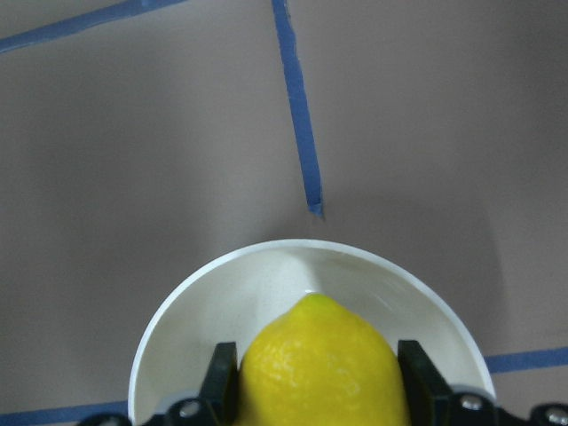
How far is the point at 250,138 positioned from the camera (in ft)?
0.773

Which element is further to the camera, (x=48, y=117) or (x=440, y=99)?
(x=48, y=117)

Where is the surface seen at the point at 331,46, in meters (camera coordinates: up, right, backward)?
(0.091, 0.025, -0.226)

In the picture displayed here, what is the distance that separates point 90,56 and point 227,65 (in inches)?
3.37

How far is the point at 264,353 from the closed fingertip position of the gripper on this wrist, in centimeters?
2.9

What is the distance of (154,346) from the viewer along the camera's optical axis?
0.590ft

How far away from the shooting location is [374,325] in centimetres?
21.5

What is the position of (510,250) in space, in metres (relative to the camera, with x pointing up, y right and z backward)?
(-0.020, 0.119, -0.218)

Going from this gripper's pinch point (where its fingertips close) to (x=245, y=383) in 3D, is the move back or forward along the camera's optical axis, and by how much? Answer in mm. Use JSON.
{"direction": "back", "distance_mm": 22}

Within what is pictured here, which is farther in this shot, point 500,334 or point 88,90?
point 88,90

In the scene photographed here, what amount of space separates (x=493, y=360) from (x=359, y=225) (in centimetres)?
10.2

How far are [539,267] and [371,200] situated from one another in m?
0.094

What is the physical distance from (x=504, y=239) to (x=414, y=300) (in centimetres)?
6.8

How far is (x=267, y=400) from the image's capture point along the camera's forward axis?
12.9cm

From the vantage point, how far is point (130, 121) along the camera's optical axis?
0.807 ft

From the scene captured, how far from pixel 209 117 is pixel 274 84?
42 mm

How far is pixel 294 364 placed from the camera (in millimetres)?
133

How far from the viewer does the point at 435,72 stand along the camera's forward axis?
8.61 inches

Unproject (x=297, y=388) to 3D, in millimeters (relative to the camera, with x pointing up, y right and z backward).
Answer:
(-54, 4, -128)

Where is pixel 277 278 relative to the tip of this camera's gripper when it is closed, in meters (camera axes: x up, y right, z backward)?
(0.025, -0.016, -0.046)

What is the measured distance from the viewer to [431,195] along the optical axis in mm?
223

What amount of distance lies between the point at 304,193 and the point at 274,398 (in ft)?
0.412

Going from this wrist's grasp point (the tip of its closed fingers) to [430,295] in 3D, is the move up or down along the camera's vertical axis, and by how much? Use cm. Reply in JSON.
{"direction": "up", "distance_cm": 2.1}

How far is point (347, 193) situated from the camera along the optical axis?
0.229 m

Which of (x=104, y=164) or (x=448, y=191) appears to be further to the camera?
(x=104, y=164)
